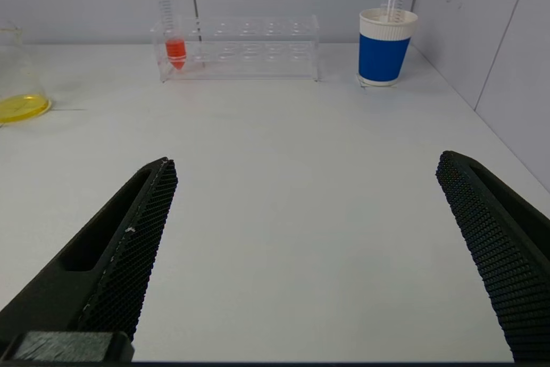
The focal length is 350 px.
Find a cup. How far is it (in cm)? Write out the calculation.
Position in the image: (385, 35)
Endpoints: (387, 85), (388, 22)
Span in pixels = √((388 − 387)² + (85 − 22)²) = 63 px
Real span ≈ 8.7 cm
Depth = focal length × real span / span in pixels = 350 × 8.7 / 63 = 48.3 cm
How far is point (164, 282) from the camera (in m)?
0.249
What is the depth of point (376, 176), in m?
0.343
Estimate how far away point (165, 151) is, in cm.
37.8
